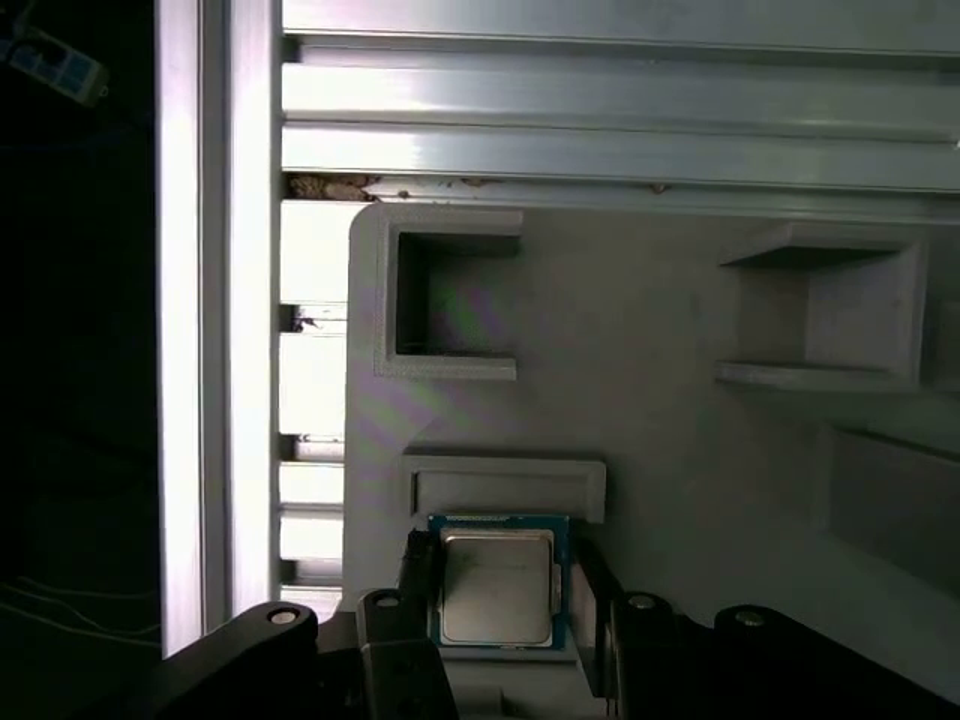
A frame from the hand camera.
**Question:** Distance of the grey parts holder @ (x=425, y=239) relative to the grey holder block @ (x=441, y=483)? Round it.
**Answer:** 7cm.

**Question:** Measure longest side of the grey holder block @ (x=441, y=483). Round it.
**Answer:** 6cm.

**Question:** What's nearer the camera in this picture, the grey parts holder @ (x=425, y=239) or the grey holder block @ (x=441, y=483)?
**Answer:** The grey parts holder.

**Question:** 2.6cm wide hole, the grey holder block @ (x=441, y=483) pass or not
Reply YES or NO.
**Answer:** YES.

